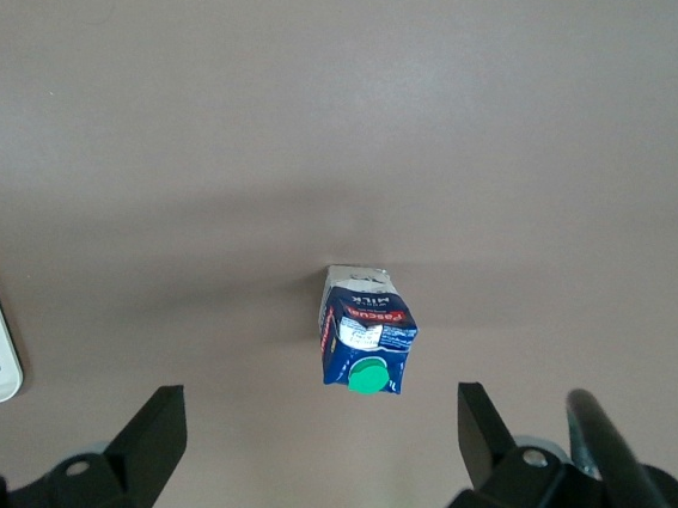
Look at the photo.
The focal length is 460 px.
(1) Would the green cap make it through a 0.02 m-wide passage?
Solution: No.
(2) what is distance of the green cap to the camera
Answer in metres.
Solution: About 0.378 m.
